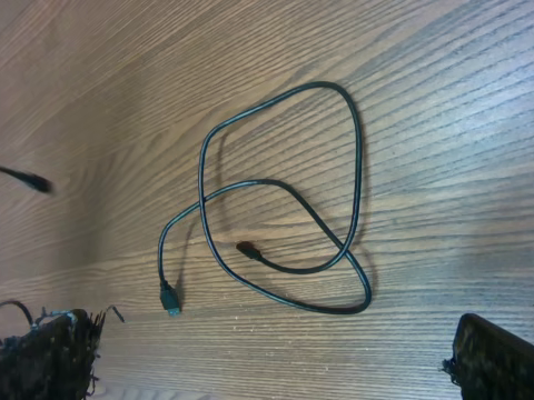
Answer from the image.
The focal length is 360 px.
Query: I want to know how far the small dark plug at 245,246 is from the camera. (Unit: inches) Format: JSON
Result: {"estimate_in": 13.2}
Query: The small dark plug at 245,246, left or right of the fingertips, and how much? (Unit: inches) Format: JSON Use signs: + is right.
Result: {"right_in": -1.3}
